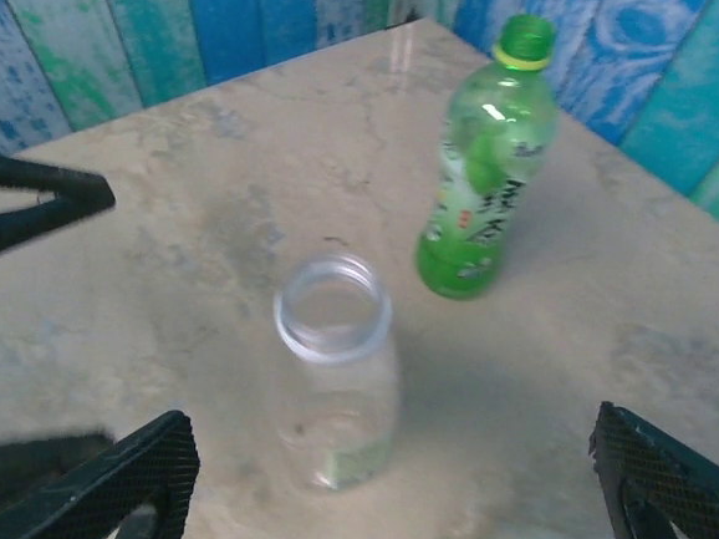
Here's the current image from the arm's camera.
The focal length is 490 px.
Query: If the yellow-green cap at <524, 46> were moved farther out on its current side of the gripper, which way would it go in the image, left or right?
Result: right
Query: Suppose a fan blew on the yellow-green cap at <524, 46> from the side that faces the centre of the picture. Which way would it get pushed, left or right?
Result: right
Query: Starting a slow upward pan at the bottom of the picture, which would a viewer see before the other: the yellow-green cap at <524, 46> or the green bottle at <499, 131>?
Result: the green bottle
